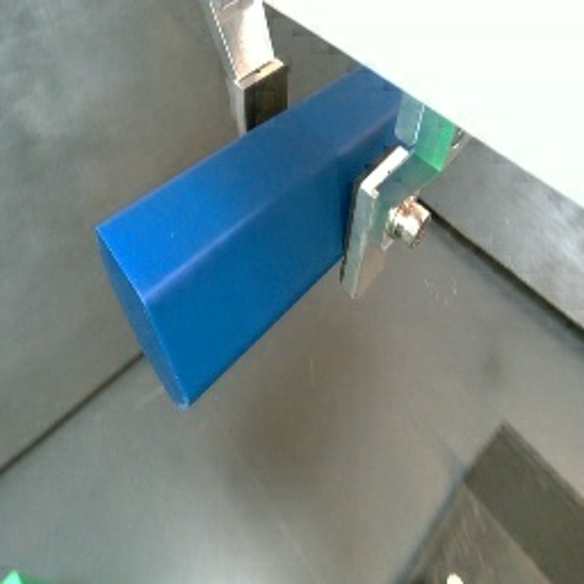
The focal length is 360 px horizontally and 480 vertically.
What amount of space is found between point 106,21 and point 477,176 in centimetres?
32.3

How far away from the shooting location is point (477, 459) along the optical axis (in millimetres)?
227

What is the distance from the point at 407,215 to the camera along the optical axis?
4.44 inches

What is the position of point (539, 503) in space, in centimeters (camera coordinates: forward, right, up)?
(20.8, 15.0, -9.2)

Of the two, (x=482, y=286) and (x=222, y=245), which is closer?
(x=222, y=245)

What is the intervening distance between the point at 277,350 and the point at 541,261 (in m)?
0.23

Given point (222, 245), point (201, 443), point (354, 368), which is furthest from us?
point (354, 368)

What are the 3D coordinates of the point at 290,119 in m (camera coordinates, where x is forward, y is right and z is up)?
(0.135, 0.002, 0.050)

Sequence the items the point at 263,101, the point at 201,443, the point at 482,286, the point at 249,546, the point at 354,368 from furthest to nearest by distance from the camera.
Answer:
1. the point at 482,286
2. the point at 354,368
3. the point at 201,443
4. the point at 249,546
5. the point at 263,101

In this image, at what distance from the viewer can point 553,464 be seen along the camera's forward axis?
0.24 metres

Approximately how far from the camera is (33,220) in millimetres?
243

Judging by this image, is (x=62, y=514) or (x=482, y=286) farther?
(x=482, y=286)

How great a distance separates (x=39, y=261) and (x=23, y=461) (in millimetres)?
106

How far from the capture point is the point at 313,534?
22.6 centimetres

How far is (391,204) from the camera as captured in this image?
4.35 inches

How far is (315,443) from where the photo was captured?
252 millimetres

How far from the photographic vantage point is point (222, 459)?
0.814 ft

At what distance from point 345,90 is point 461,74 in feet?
0.30

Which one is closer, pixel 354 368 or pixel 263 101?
pixel 263 101

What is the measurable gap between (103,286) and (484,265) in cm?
32.5

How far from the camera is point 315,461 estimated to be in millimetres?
246

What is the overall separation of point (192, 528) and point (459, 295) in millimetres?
254

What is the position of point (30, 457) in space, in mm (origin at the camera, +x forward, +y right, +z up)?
(250, -180, -86)
